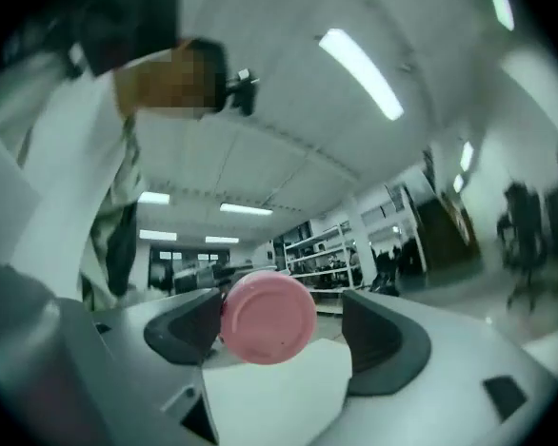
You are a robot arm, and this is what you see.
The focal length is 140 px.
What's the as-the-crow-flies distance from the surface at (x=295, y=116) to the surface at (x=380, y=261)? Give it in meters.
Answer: 2.60 metres
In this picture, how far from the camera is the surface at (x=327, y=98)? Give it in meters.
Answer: 1.40 metres
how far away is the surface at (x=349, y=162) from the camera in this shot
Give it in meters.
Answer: 2.55 metres
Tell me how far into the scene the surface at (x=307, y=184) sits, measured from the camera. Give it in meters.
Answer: 3.10 metres
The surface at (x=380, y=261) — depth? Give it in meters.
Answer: 2.14 metres
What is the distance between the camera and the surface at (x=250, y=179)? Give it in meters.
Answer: 2.75 metres
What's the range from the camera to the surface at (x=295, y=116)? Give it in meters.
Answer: 1.63 metres
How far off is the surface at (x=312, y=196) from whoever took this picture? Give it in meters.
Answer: 3.61 metres
